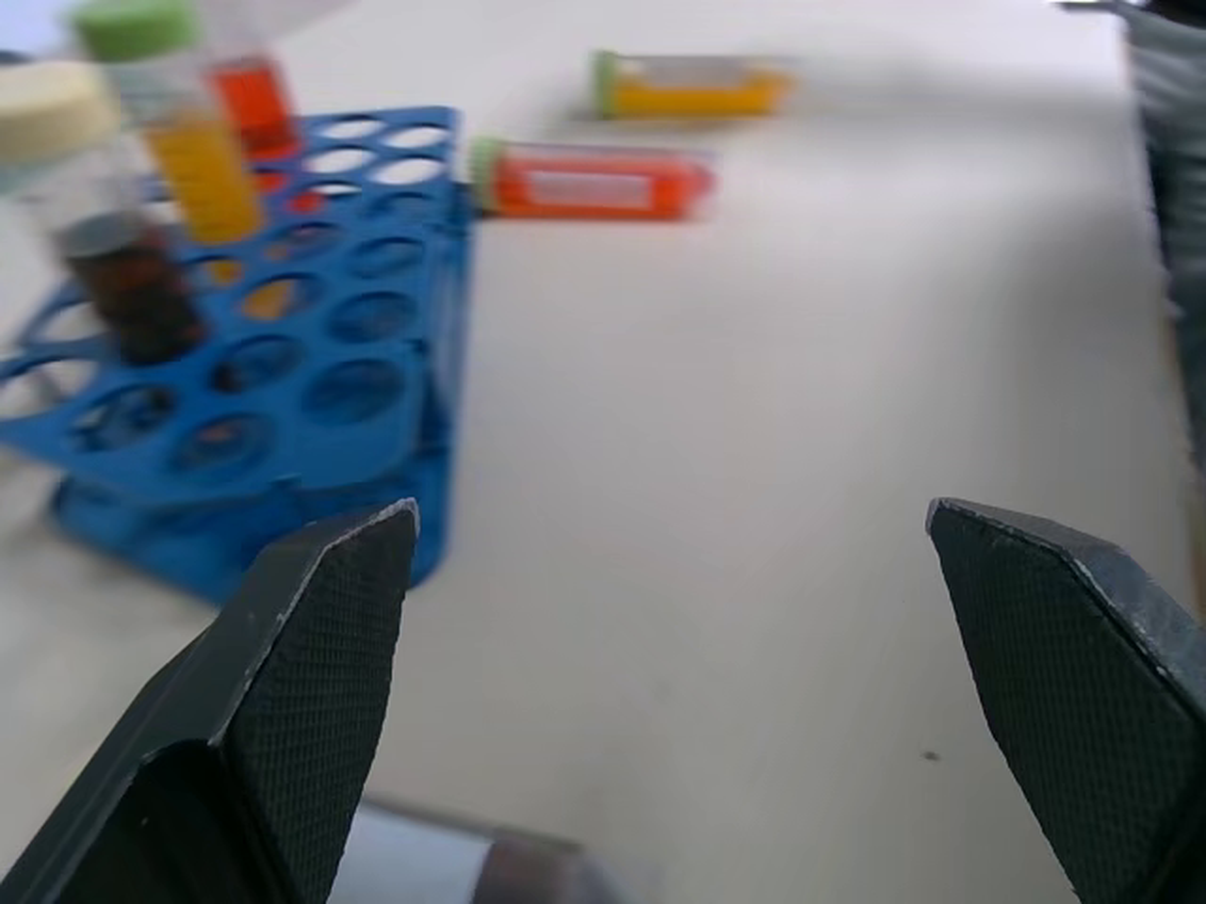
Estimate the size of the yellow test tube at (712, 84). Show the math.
Real span ≈ 11.7 cm
Opposite edges: (592, 84), (794, 84)
Span in pixels = 794 - 592 = 202 px
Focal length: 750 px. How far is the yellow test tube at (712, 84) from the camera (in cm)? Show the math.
Distance = focal length × real span / span in pixels = 750 × 11.7 / 202 = 43.4 cm
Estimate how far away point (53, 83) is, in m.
0.177
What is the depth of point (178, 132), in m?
0.245
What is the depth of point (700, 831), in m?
0.157
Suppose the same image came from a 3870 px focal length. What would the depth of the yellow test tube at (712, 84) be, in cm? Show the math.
Distance = focal length × real span / span in pixels = 3870 × 11.7 / 202 = 224.2 cm
